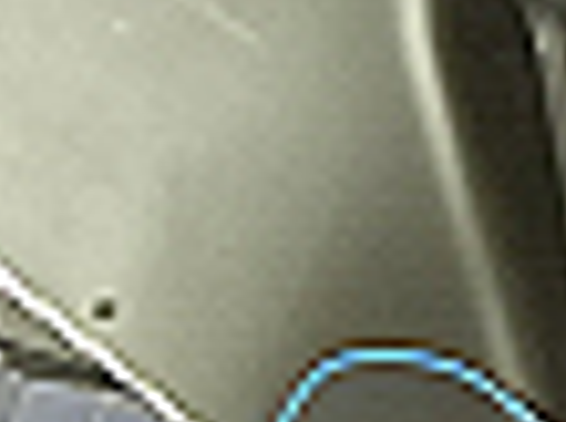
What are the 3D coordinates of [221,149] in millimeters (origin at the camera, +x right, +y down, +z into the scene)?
(-22, -22, 349)

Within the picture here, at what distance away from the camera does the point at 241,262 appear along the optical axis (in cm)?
34.9

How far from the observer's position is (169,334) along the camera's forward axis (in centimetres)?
34.4

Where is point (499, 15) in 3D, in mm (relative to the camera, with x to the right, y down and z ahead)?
(77, -68, 330)

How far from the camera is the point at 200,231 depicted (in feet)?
1.140

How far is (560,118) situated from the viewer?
31.8 centimetres

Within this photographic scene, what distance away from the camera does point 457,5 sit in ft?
1.134

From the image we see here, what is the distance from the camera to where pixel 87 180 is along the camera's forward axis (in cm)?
34.3

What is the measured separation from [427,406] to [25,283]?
6.18 inches

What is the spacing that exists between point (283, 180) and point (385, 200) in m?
0.040

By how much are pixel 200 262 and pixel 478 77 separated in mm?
123

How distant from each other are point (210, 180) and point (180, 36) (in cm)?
5.3

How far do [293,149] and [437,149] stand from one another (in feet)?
0.182

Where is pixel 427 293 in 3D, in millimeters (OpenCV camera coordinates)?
(56, 32, 355)

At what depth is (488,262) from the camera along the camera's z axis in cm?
35.6

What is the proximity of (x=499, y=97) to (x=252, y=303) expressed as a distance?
0.118 metres

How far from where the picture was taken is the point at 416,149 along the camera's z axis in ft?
1.168

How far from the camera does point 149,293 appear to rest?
0.344 metres
